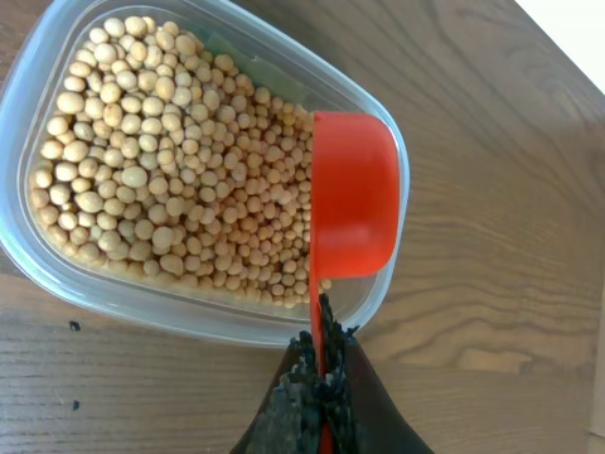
Checking: how far is point (247, 310) from my camera right now?
17.2 cm
quick q: point (604, 83) farther from cam than point (37, 38)? Answer yes or no.
Yes
camera to point (20, 294) distance pls
17.6 cm
Does point (596, 44) lie beyond 30 cm of the camera? Answer yes or no.
Yes
